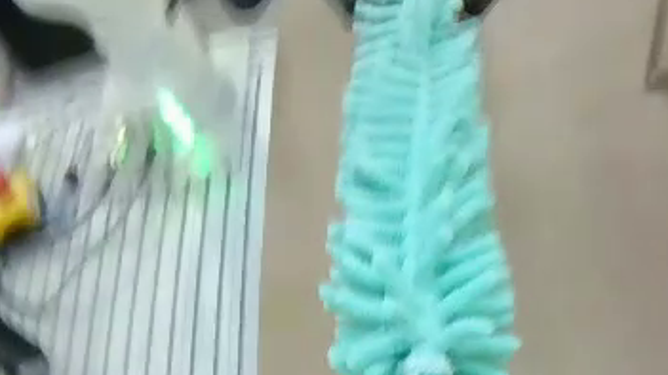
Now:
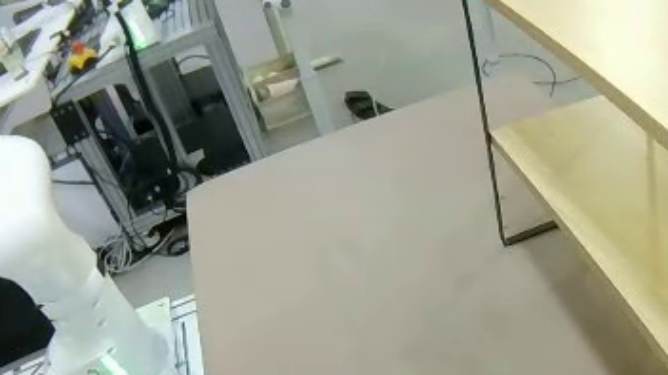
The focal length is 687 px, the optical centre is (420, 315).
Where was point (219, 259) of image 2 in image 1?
[313, 20]
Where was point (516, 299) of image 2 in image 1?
[646, 161]
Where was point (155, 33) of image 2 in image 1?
out of view
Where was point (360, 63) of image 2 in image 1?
out of view
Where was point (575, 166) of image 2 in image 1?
out of view
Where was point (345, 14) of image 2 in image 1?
out of view
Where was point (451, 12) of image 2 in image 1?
out of view
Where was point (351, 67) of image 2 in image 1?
out of view
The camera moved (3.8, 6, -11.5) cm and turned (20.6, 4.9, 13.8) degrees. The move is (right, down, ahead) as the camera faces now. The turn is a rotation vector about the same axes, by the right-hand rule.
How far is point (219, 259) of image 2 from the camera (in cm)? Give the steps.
Match in image 1: (313, 20)
Lens distortion: too large to triangulate
Depth by eye ≈ 93.1 cm
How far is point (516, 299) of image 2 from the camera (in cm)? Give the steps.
Match in image 1: (646, 161)
Lens distortion: too large to triangulate
Depth by eye ≈ 76.7 cm
